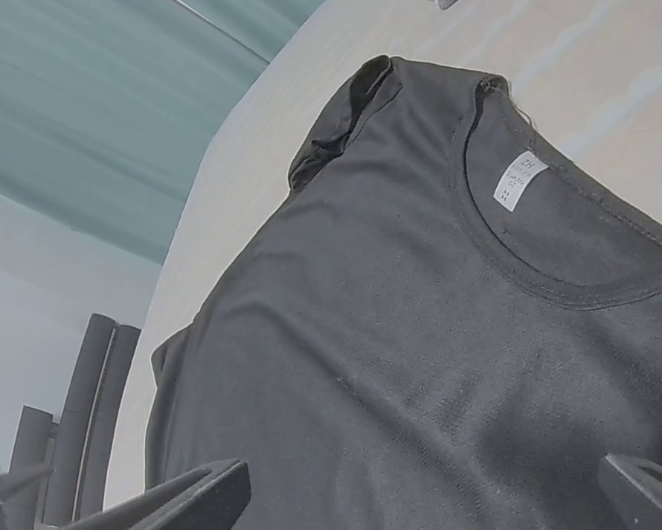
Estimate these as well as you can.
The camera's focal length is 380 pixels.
### Work out how far the spot at pixel (295,326) is from the camera's viewpoint.
A. 841 millimeters
B. 505 millimeters
C. 303 millimeters
C.

### I'd like the distance from the camera to the spot at pixel (71,264).
A. 2238 millimeters
B. 3798 millimeters
A.

### How far does the spot at pixel (424,369) lie from the point of view of this shot?
A. 180 millimeters
B. 354 millimeters
C. 253 millimeters
D. 128 millimeters
A.

### What's the depth of the spot at pixel (625,44) in this frame?
A. 548 millimeters
B. 82 millimeters
C. 291 millimeters
D. 154 millimeters
D.

### Of the two, the spot at pixel (422,424) and the spot at pixel (109,144), which is closest to the camera?
A. the spot at pixel (109,144)
B. the spot at pixel (422,424)
B.

### Find the depth of the spot at pixel (572,234).
A. 305 millimeters
B. 32 millimeters
C. 144 millimeters
D. 68 millimeters
C.

